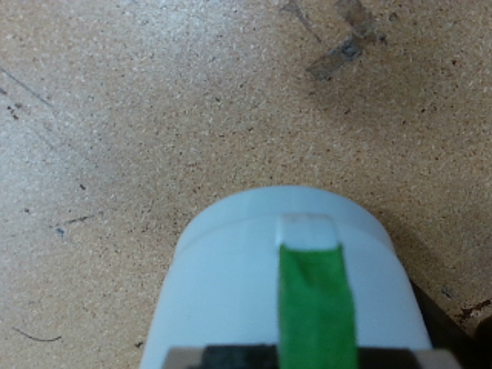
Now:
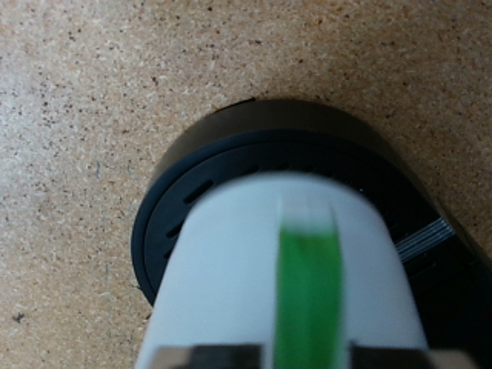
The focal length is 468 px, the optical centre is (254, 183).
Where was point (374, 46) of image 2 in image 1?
[361, 194]
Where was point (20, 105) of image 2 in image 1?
[160, 223]
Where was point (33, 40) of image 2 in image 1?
[172, 192]
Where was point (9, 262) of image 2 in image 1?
[139, 309]
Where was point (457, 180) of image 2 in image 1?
[415, 262]
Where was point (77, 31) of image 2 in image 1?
[197, 188]
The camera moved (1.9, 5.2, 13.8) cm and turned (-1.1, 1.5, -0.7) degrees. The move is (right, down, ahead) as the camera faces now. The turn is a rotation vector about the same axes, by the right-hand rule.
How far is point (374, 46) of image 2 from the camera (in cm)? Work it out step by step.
Match in image 1: (361, 194)
Lens distortion: small
With the camera's turn undone = (361, 194) rotated by (1.1, -1.5, 0.7) degrees = (348, 186)
Disparity in y = 186 - 46 = 140 px
Pixels from centre = 186 - 183 = 3 px
Depth = (focal length * move down - pixels from centre * move ahead) / disparity = (468 * 5.2 - 3 * 13.8) / 140 = (2433.6 - 41.4) / 140 = 2392.2 / 140 = 17.1 cm
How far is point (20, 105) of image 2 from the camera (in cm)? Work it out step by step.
Match in image 1: (160, 223)
Lens distortion: small
With the camera's turn undone = (160, 223) rotated by (1.1, -1.5, 0.7) degrees = (147, 213)
Disparity in x = 147 - 20 = 127 px
Pixels from centre = 147 - 254 = -107 px
Depth = (focal length * move right - pixels from centre * move ahead) / disparity = (468 * 1.9 - (-107) * 13.8) / 127 = (889.2 - (-1476.6)) / 127 = 2365.8 / 127 = 18.6 cm
